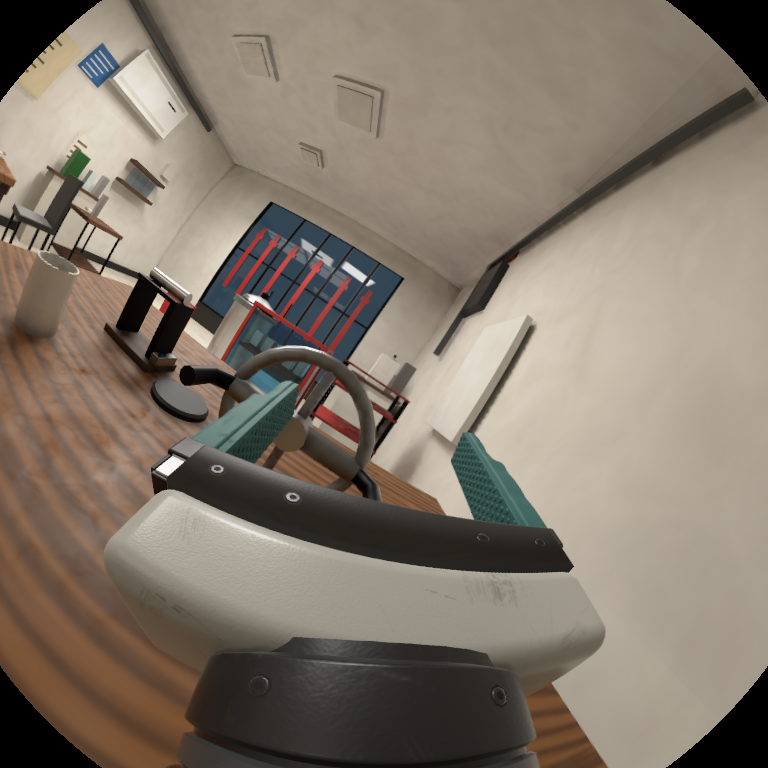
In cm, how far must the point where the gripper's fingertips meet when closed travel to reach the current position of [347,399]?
339.0

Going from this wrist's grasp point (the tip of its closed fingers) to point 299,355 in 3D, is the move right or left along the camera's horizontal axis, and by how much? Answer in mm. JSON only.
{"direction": "left", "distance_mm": 68}

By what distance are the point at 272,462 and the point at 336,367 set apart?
10.5 centimetres

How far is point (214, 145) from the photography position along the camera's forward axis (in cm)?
346.7

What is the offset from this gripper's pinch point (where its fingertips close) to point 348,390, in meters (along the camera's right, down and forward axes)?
(-0.027, -0.021, 0.061)

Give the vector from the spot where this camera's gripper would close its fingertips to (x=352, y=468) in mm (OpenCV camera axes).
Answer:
(-24, 47, 60)

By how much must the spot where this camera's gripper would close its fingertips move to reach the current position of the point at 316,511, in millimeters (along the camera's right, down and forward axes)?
(-12, 3, -123)

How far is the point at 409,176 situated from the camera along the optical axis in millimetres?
2774

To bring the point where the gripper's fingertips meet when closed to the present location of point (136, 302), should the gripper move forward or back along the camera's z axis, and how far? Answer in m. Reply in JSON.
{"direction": "forward", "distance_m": 0.185}

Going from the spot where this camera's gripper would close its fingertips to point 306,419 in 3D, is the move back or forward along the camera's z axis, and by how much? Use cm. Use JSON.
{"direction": "forward", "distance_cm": 6.6}

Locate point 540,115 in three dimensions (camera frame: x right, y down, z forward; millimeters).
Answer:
(1118, -1919, 1182)

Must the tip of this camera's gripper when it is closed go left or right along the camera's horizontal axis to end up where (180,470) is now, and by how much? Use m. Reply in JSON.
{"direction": "left", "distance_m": 0.045}

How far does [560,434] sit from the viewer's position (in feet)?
2.968

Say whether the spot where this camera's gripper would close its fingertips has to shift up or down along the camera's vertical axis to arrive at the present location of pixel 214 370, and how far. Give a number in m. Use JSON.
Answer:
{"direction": "up", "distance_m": 0.038}

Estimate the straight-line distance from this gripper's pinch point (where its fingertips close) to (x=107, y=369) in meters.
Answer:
0.401

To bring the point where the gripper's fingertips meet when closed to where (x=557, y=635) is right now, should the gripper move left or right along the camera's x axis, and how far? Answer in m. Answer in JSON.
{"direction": "right", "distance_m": 0.039}

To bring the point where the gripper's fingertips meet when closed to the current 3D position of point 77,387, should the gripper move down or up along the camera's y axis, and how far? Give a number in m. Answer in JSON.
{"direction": "up", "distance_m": 0.023}

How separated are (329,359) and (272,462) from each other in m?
0.108

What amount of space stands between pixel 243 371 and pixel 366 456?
13.3cm

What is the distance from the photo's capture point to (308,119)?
239.6cm
